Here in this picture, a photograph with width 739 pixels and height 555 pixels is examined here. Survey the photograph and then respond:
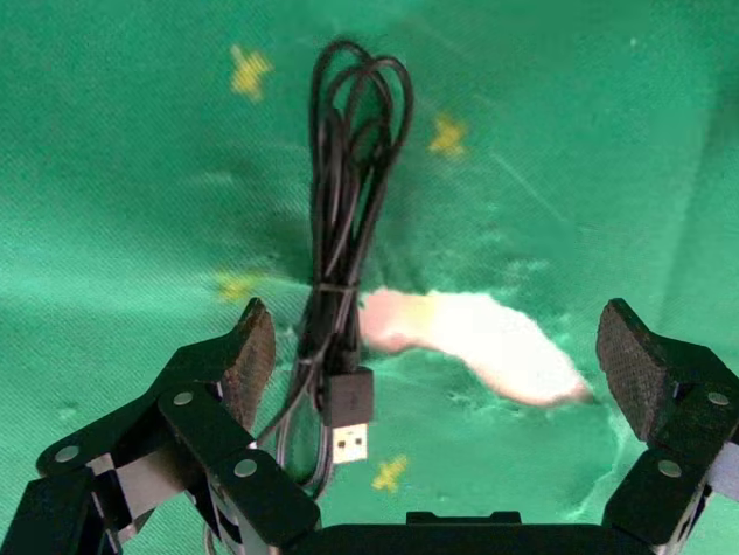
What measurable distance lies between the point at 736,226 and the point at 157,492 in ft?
0.634

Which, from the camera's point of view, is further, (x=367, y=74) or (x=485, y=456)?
(x=485, y=456)

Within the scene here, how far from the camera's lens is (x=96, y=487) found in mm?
86

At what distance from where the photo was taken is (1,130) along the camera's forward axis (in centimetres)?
15.2

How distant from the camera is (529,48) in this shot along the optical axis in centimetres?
15.5

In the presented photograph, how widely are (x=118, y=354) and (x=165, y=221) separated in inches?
1.81

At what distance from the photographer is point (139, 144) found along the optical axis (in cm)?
15.5

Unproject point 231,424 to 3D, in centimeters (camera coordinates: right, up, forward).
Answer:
(-2.5, -2.7, 9.3)

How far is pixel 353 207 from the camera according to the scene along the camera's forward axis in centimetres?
15.6

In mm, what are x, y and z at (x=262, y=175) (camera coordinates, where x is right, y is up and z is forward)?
(-33, 31, 158)

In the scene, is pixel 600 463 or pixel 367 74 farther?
pixel 600 463

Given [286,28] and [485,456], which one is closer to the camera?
[286,28]

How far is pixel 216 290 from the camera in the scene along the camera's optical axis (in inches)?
6.48

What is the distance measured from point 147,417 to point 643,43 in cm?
17.5

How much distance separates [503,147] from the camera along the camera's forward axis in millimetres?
161

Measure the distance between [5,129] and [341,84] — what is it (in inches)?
3.84

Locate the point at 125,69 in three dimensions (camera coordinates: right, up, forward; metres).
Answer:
(-0.070, 0.060, 0.151)

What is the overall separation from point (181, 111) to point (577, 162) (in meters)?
0.124

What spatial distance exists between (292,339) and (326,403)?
0.078ft

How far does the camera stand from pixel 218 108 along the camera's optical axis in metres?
0.154

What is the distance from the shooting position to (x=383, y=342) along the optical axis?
171 mm
